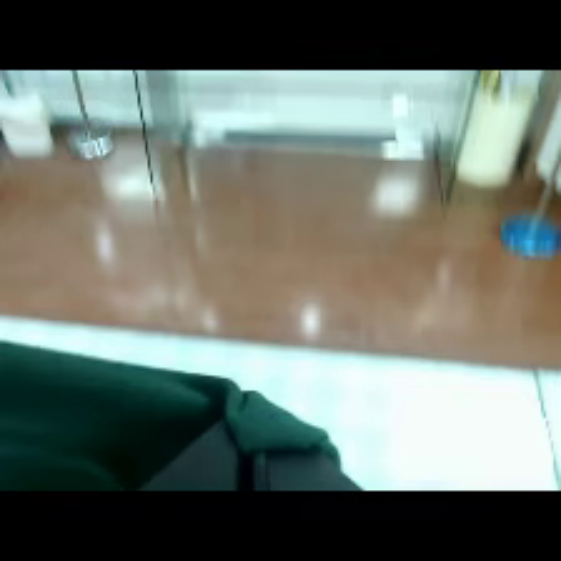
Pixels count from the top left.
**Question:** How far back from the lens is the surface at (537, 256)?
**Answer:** 903 mm

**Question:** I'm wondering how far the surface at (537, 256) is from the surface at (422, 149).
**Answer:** 349 mm

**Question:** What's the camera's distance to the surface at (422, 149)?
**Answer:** 1137 mm

